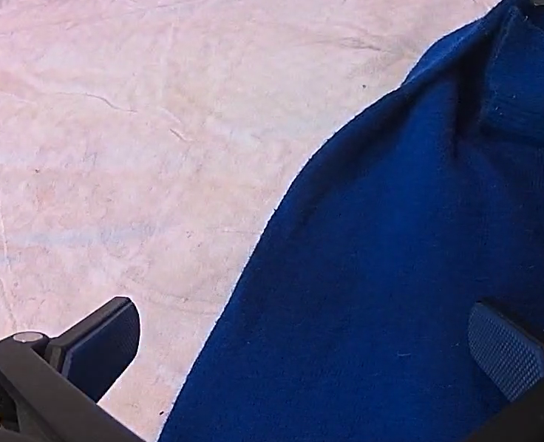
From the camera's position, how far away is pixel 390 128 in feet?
0.738

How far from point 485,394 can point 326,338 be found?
5.7 cm

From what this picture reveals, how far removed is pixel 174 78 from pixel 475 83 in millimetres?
162

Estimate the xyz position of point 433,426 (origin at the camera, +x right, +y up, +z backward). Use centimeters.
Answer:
(4.7, -6.3, -15.3)

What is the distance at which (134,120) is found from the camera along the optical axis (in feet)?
0.929

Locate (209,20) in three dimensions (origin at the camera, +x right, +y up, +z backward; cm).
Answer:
(-4.0, 12.5, -33.0)

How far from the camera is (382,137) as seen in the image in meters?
0.224

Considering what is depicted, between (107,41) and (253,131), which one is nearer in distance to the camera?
(253,131)

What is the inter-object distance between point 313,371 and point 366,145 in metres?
0.096

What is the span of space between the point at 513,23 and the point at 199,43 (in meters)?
0.178

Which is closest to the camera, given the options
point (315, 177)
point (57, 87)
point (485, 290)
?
point (485, 290)

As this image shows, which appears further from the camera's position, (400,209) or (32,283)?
(32,283)

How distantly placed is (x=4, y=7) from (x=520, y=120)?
419mm

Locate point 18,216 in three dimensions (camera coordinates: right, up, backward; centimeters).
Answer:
(-12.7, 0.0, -25.6)

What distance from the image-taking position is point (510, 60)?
0.238 m

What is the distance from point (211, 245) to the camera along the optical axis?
0.741 ft

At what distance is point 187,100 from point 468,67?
14.4 cm

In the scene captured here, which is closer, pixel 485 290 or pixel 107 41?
pixel 485 290

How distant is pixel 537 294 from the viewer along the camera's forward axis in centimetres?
17.2

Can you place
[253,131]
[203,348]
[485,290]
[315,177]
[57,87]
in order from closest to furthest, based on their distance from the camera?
[485,290]
[203,348]
[315,177]
[253,131]
[57,87]

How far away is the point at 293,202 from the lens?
8.66 inches

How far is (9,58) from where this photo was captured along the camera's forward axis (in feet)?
1.157

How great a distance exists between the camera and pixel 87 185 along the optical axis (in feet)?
0.854
